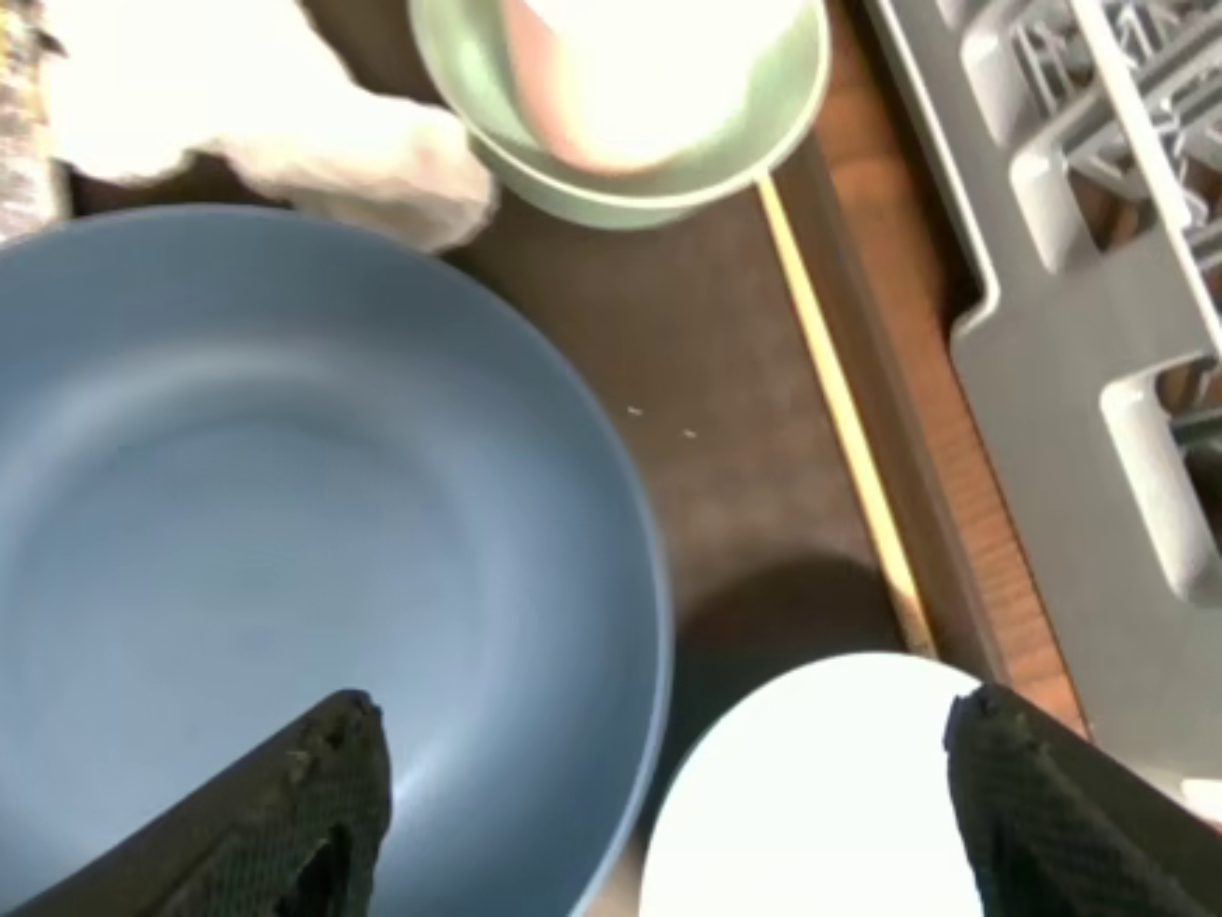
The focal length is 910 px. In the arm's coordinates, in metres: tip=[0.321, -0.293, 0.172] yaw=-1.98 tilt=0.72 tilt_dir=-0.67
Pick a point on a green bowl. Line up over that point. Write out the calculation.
Green bowl: at (640, 200)
Spot straight below the gripper: (522, 666)
Error right in the image: about 0.023 m
Error up in the image: about 0.126 m
Image right, in the arm's axes = (cos(yaw), sin(yaw)) = (cos(-1.98), sin(-1.98)) = (-0.398, -0.917)
Image up, in the arm's axes = (-sin(yaw), cos(yaw)) = (0.917, -0.398)
Move = error right * image right + error up * image up = 0.023 * (-0.398, -0.917) + 0.126 * (0.917, -0.398) = (0.106, -0.071) m
Target = tip + move = (0.321, -0.293) + (0.106, -0.071) = (0.427, -0.364) m
Distance to move = sqrt(0.106^2 + (-0.071)^2) = 0.128 m
Lined up to begin with (within 0.02 m)? 0.128 >= 0.02, so no
